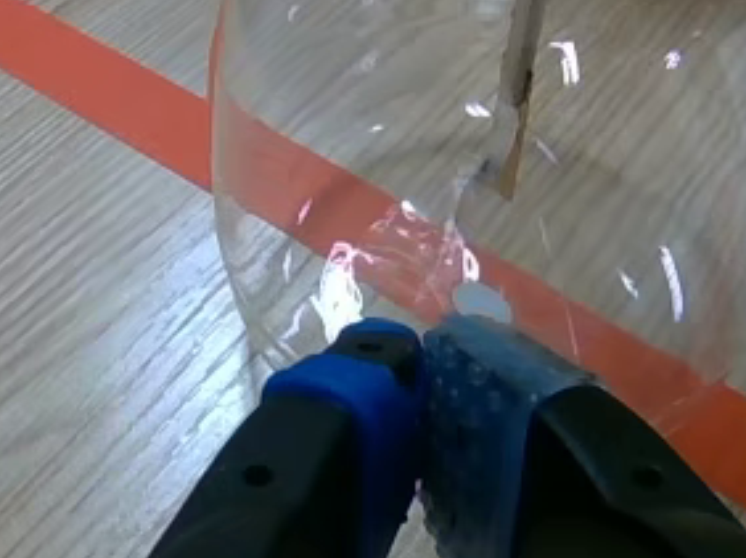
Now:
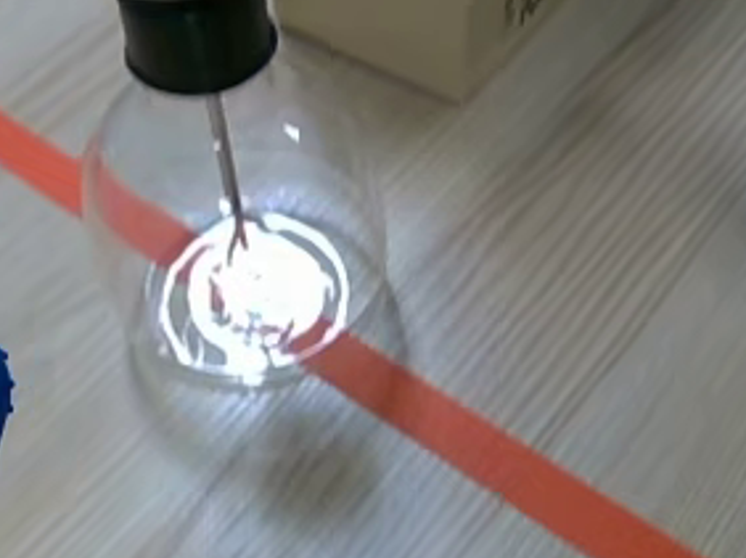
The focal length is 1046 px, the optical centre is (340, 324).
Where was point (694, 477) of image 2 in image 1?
out of view
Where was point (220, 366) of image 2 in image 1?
hidden
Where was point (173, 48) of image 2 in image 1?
out of view
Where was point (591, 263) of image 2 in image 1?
out of view
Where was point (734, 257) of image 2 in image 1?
out of view
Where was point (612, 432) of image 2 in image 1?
out of view
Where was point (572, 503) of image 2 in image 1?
out of view
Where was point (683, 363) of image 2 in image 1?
out of view
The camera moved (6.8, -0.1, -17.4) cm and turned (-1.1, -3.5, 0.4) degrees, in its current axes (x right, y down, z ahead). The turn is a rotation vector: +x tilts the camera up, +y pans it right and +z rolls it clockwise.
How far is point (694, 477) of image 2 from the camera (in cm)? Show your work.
Same point in image 1: out of view, so can't triangulate
Depth by eye ≈ 31.9 cm
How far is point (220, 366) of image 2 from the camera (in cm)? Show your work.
Same point in image 1: hidden, so can't triangulate
Depth by eye ≈ 33.8 cm
